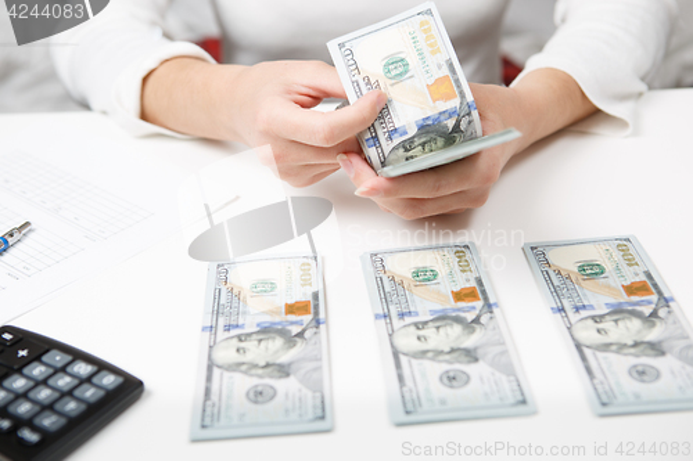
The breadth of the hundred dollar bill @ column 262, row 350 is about 7 centimeters.
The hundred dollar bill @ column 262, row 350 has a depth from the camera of 42 centimeters.
